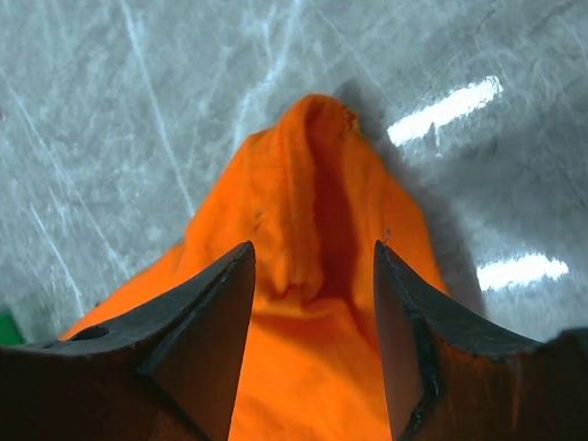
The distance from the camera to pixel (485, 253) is 15.7 centimeters.
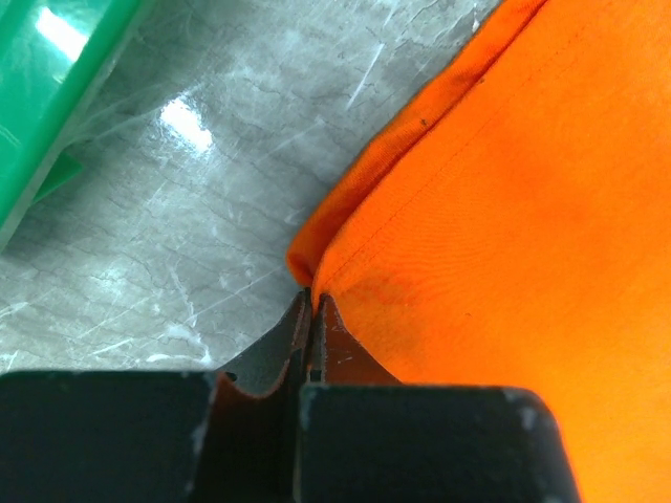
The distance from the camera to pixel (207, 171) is 12.7 centimeters.
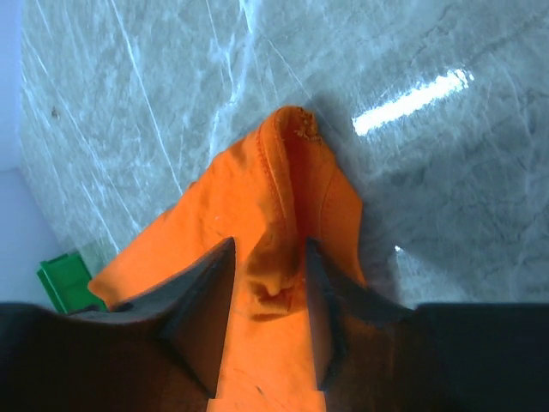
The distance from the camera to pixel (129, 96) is 25.1 centimeters.
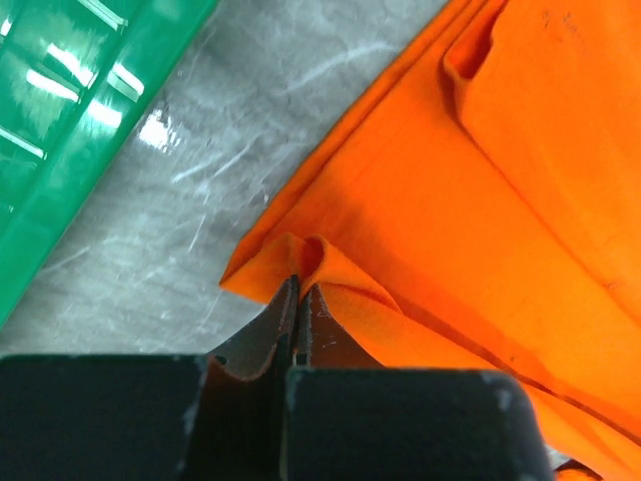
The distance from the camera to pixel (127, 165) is 15.5 centimeters.
